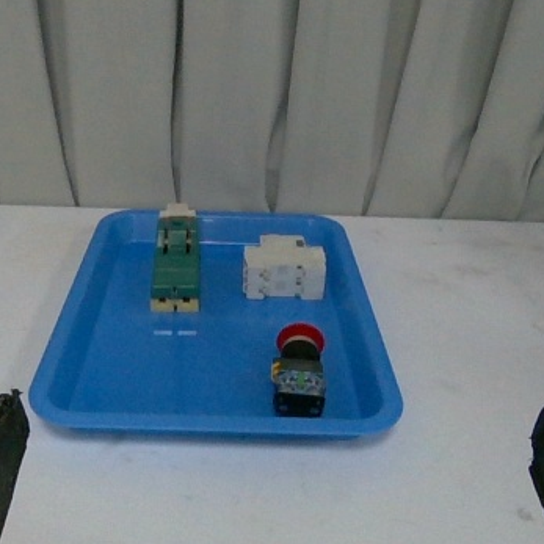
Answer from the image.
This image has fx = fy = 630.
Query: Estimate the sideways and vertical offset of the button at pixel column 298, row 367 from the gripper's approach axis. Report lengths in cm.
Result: right 5.4, down 22.1
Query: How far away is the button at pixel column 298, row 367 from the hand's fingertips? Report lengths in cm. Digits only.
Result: 36.2
